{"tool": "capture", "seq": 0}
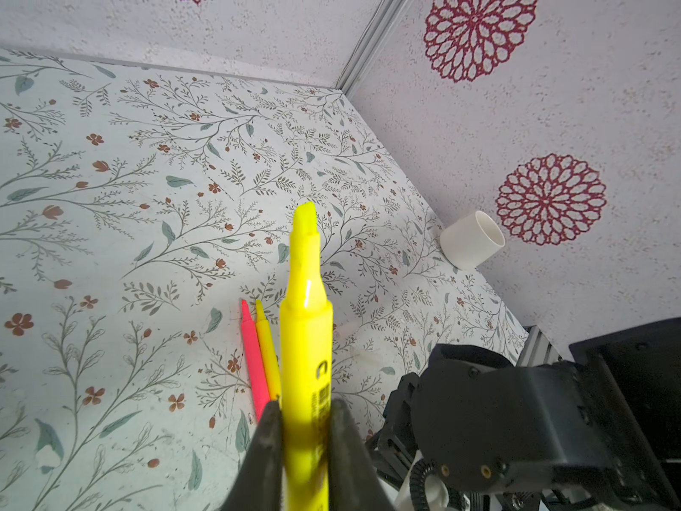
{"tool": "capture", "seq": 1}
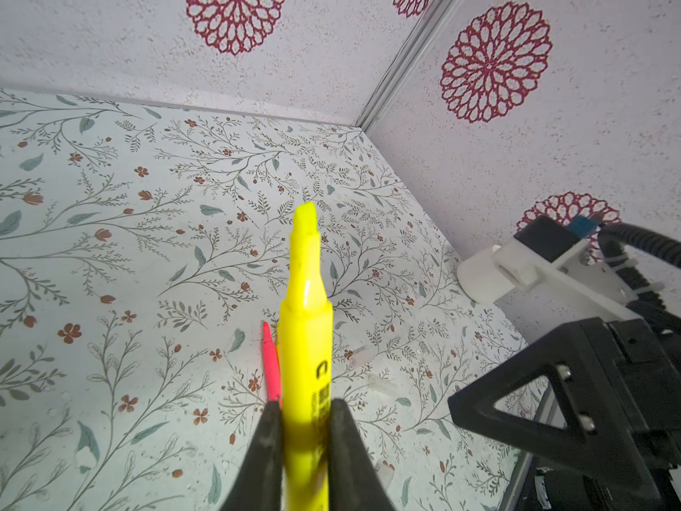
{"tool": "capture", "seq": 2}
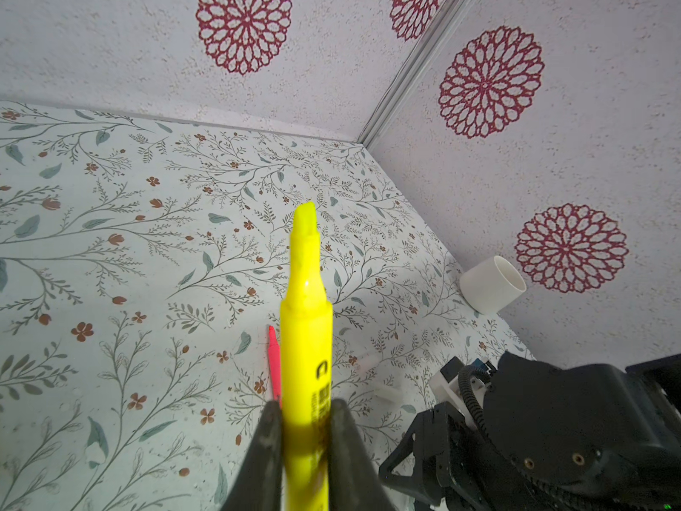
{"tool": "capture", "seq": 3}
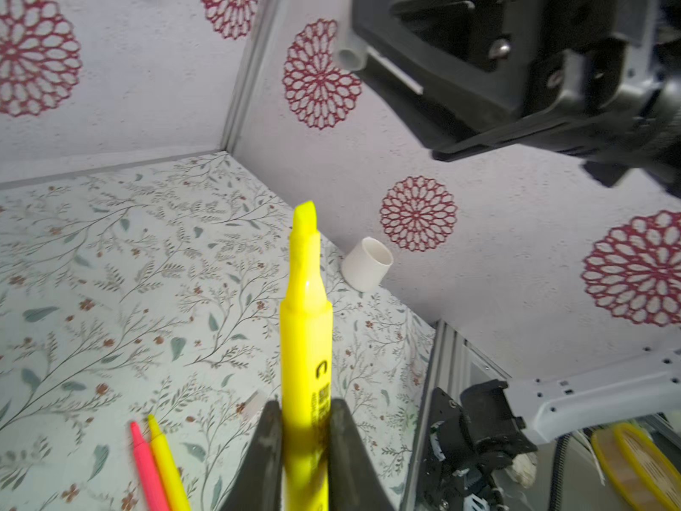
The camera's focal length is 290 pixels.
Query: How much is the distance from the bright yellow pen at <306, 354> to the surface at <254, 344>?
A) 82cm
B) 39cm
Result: B) 39cm
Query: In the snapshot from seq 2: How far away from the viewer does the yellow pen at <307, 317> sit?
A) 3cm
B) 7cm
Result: B) 7cm
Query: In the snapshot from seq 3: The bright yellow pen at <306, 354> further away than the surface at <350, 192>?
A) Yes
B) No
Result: B) No
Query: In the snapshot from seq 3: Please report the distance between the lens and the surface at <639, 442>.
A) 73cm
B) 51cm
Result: A) 73cm
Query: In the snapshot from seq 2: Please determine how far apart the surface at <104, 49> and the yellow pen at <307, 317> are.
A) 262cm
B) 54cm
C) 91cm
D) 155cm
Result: B) 54cm
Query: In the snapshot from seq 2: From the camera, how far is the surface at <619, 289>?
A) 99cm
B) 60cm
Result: B) 60cm
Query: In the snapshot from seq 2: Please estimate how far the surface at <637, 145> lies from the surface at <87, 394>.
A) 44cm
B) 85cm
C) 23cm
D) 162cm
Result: B) 85cm
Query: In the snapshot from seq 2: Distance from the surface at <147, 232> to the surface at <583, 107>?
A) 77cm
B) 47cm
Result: A) 77cm
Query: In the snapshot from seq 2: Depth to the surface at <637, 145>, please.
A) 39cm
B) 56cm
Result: B) 56cm
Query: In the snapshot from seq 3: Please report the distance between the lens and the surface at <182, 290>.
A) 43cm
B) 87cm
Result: A) 43cm
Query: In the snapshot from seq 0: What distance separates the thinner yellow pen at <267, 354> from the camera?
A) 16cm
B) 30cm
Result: B) 30cm
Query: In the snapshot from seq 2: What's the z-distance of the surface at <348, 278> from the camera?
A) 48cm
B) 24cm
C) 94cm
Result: A) 48cm
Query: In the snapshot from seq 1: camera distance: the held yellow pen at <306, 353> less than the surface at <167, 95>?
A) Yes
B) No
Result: A) Yes
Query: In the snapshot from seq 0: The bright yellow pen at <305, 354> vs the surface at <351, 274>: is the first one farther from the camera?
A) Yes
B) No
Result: B) No
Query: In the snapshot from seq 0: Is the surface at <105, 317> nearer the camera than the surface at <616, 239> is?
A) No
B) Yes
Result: B) Yes
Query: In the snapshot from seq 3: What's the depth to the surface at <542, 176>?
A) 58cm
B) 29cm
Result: A) 58cm
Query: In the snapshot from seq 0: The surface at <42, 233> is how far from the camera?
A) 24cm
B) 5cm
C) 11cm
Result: A) 24cm
